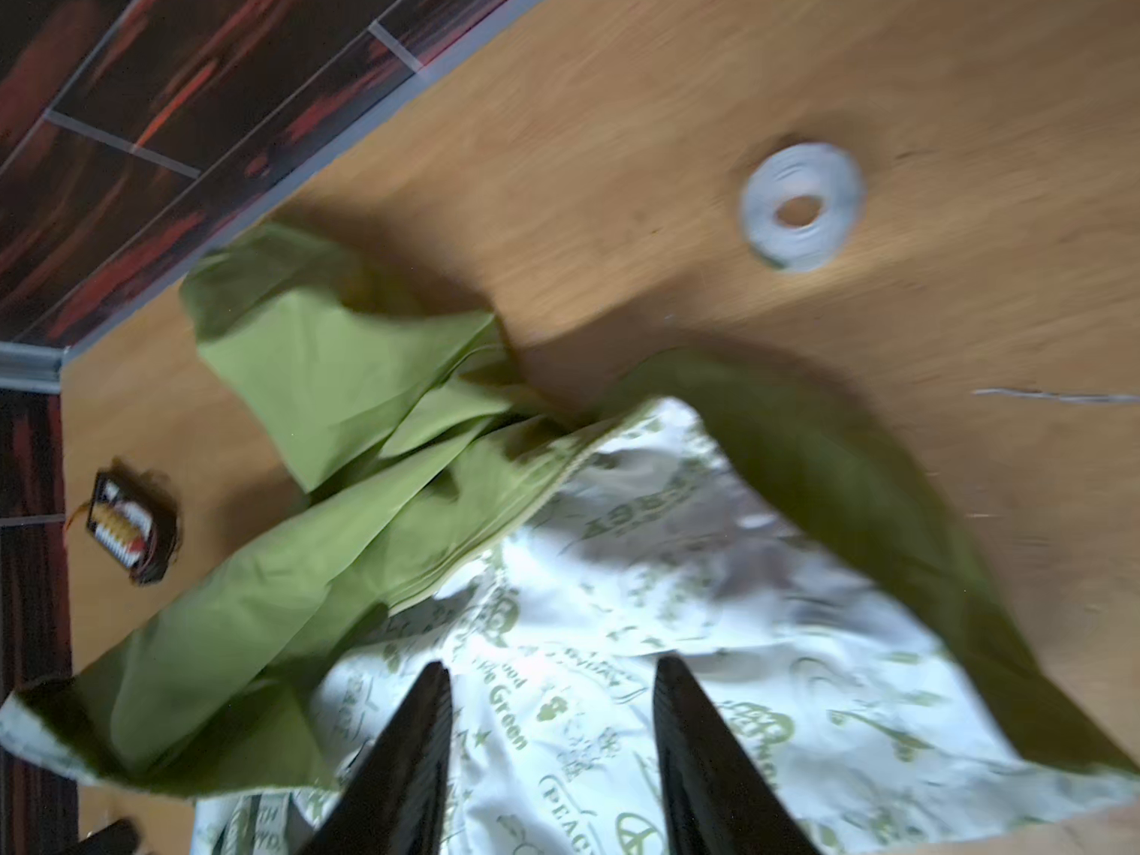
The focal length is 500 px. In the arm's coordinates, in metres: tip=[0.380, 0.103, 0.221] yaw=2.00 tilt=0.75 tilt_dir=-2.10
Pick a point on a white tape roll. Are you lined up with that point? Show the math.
White tape roll: pixel (809, 171)
Going straight down, the gripper lands at: (667, 582)
Offset right in the picture ≈ 0.055 m
Offset up in the picture ≈ 0.174 m
Picture right, in the arm's axes = (cos(yaw), sin(yaw)) = (cos(2.00), sin(2.00)) = (-0.416, 0.909)
Picture up, in the arm's axes = (-sin(yaw), cos(yaw)) = (-0.909, -0.416)
Move = offset right × picture right + offset up × picture up = 0.055 × (-0.416, 0.909) + 0.174 × (-0.909, -0.416) = (-0.181, -0.022) m
Target = tip + move = (0.380, 0.103) + (-0.181, -0.022) = (0.199, 0.081) m
Length of the move = √((-0.181)² + (-0.022)²) = 0.182 m
Lined up (within 0.02 m)? 0.182 ≥ 0.02, so no
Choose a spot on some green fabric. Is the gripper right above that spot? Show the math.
Green fabric: pixel (423, 450)
Going straight down, the gripper lands at: (667, 582)
Offset right in the picture ≈ -0.165 m
Offset up in the picture ≈ 0.048 m
Picture right, in the arm's axes = (cos(yaw), sin(yaw)) = (cos(2.00), sin(2.00)) = (-0.416, 0.909)
Picture up, in the arm's axes = (-sin(yaw), cos(yaw)) = (-0.909, -0.416)
Move = offset right × picture right + offset up × picture up = -0.165 × (-0.416, 0.909) + 0.048 × (-0.909, -0.416) = (0.025, -0.170) m
Target = tip + move = (0.380, 0.103) + (0.025, -0.170) = (0.405, -0.067) m
Length of the move = √(0.025² + (-0.170)²) = 0.172 m
Lined up (within 0.02 m)? 0.172 ≥ 0.02, so no
